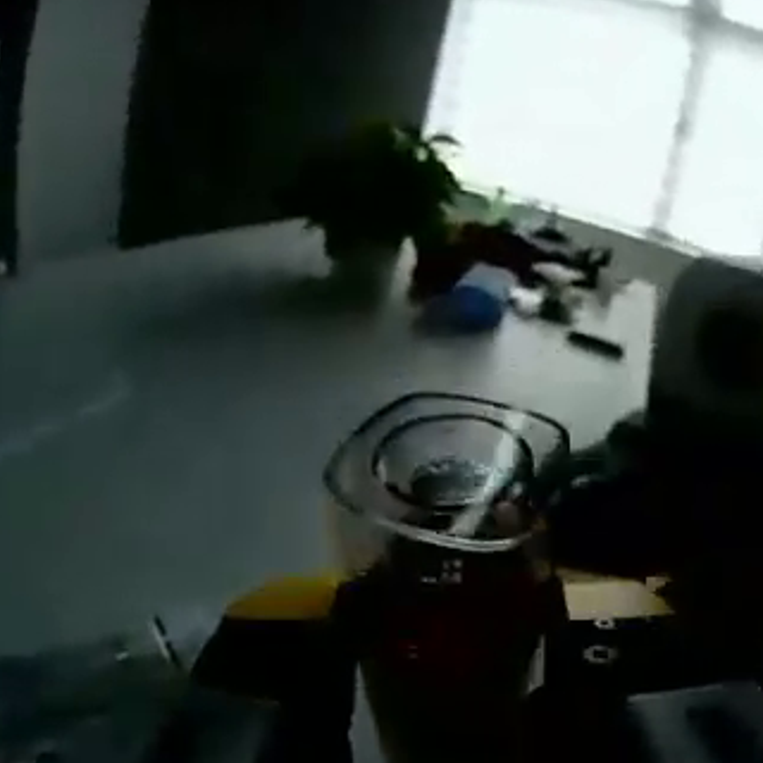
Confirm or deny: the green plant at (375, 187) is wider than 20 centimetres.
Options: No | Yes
Yes
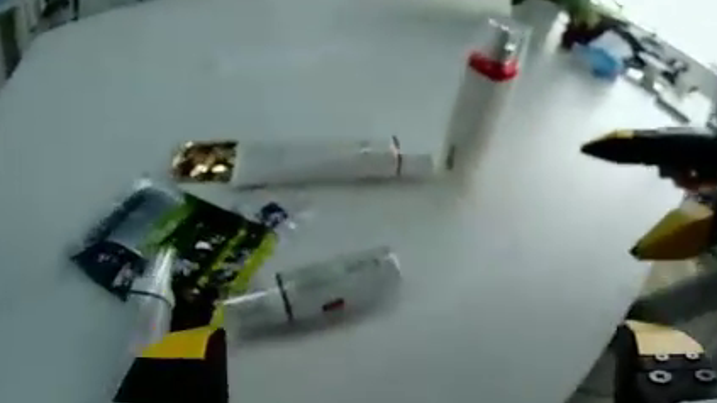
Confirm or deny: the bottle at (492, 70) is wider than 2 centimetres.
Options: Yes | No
Yes
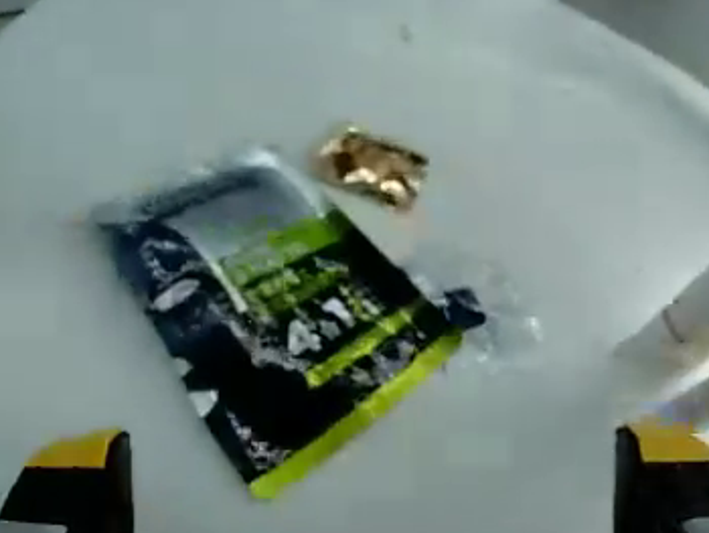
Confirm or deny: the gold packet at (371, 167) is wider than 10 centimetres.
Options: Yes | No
No
